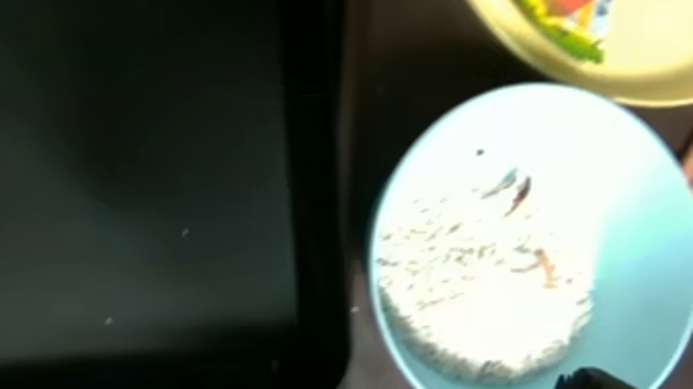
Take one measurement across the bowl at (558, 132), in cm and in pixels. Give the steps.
Actual size ≈ 12.2 cm
Edges: (382, 331), (687, 185)
Apparent size = √((687 - 382)² + (331 - 185)²) = 338 px
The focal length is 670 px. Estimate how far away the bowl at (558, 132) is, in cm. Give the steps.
Distance = focal length × actual size / apparent size = 670 × 12.2 / 338 = 24.2 cm
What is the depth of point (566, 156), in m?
0.266
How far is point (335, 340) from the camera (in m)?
0.231
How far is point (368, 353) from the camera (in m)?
0.262
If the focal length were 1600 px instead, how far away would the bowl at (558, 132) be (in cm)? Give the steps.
Distance = focal length × actual size / apparent size = 1600 × 12.2 / 338 = 57.8 cm
